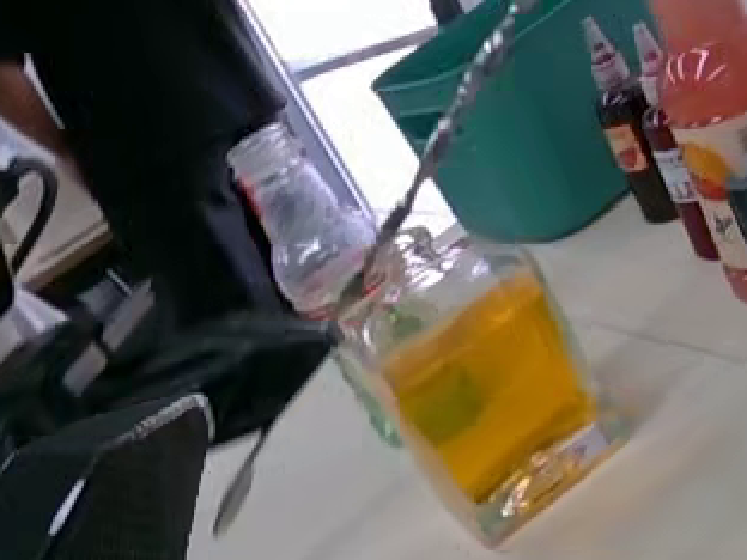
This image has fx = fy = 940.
Would the little yellow liquid located at (489,388) be in the half of this photo touching the neighbouring image if the neighbour went on the left?
A. yes B. no
B
Suppose a fan blew on the little yellow liquid located at (489,388) from the side that faces the centre of the picture. Which way would it get pushed, left or right?
A. right B. left
A
